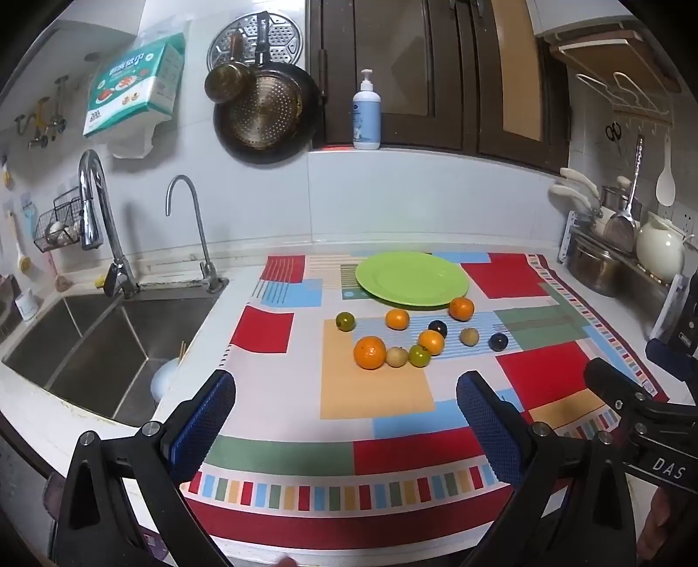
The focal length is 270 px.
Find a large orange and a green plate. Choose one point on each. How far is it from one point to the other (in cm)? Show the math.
Large orange: at (369, 351), depth: about 31.2 cm
Green plate: at (405, 278), depth: about 51.9 cm
Gap across the image: about 13.5 cm
Depth gap = 51.9 - 31.2 = 20.7 cm
Straight-line distance = sqrt(gap across the image^2 + depth gap^2) = sqrt(13.5^2 + 20.7^2) = 24.7 cm
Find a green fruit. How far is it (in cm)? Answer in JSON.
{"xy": [345, 322], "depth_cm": 38.2}
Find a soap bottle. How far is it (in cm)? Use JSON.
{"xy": [367, 101], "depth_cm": 44.2}
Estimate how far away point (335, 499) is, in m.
0.185
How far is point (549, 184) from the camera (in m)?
0.521
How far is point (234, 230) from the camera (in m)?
0.575
